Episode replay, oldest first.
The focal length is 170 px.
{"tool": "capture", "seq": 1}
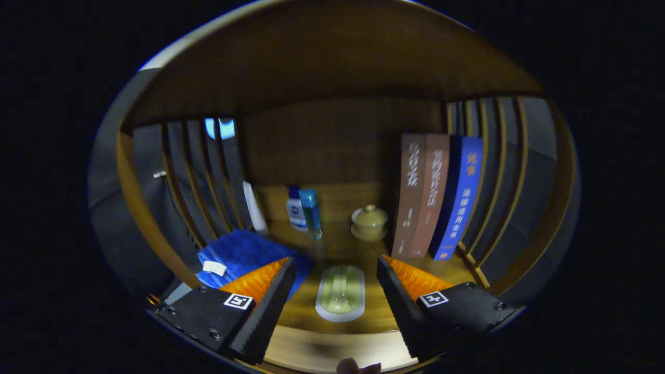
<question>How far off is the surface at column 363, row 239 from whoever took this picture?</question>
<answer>It's 0.366 metres away.</answer>
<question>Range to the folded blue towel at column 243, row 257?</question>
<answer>Its depth is about 0.246 metres.</answer>
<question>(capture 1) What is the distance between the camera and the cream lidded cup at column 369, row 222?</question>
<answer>About 0.345 metres from the camera.</answer>
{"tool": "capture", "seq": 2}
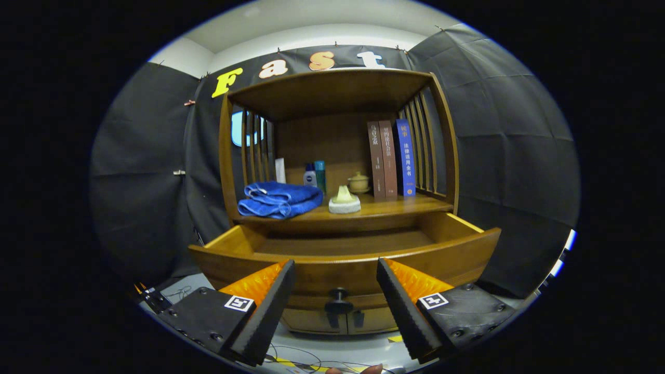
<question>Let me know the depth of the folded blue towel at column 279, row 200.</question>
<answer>0.376 metres from the camera.</answer>
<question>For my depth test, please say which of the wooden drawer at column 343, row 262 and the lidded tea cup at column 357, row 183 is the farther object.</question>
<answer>The lidded tea cup is the more distant one.</answer>
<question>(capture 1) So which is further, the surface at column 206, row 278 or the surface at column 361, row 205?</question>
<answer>My answer is the surface at column 361, row 205.</answer>
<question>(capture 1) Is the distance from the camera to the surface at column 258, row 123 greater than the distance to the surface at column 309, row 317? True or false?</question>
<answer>true</answer>
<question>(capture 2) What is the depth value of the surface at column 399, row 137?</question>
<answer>Approximately 0.458 metres.</answer>
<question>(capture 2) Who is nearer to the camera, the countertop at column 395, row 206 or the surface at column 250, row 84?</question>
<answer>The countertop at column 395, row 206 is in front.</answer>
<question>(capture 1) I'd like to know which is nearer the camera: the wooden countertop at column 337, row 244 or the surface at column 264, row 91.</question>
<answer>The closer one is the surface at column 264, row 91.</answer>
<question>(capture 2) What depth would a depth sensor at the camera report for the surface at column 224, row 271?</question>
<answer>The surface at column 224, row 271 sits about 0.197 metres away.</answer>
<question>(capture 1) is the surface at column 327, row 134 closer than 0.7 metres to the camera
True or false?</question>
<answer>true</answer>
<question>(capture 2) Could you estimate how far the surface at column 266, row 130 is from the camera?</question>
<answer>About 0.564 metres from the camera.</answer>
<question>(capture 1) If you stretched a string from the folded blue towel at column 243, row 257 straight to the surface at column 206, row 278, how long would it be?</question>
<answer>My estimate is 0.102 metres.</answer>
